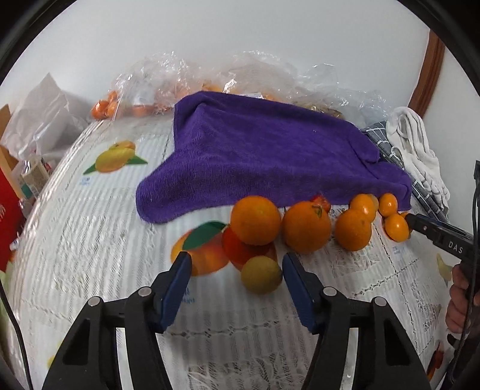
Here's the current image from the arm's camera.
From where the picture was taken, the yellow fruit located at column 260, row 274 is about 11 cm away.
